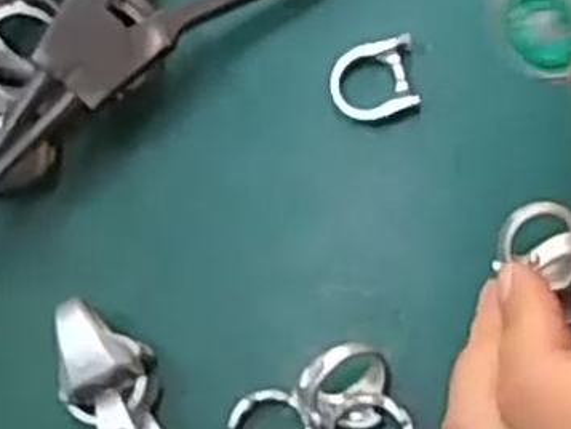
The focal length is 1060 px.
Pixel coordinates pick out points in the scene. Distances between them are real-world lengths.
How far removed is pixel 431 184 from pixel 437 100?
0.025 metres

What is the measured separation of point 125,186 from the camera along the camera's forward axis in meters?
0.309

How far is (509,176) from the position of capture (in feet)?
0.972

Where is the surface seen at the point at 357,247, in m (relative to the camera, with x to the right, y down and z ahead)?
(0.020, 0.009, 0.296)

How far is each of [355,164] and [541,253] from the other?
6.5cm

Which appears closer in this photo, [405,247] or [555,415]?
[555,415]

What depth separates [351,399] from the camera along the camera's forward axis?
10.95 inches

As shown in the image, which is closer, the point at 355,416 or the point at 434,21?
the point at 355,416

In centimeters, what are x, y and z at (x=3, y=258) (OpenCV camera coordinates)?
(-8.0, 1.3, 30.7)

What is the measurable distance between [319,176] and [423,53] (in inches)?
1.87

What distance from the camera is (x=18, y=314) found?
303 millimetres

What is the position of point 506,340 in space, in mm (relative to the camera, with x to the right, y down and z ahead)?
(51, 29, 242)

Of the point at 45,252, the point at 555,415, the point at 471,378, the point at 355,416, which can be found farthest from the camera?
the point at 45,252

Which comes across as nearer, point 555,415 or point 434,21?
point 555,415

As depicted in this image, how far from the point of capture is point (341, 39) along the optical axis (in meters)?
0.312

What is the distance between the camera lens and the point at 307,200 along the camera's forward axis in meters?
0.300

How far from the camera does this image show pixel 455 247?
29.4 centimetres

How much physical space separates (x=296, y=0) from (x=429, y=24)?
0.041m

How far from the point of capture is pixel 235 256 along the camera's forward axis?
0.297 m

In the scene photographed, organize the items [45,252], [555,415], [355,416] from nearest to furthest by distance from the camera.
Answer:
[555,415]
[355,416]
[45,252]

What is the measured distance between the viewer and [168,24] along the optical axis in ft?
0.966

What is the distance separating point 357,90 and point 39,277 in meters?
0.104
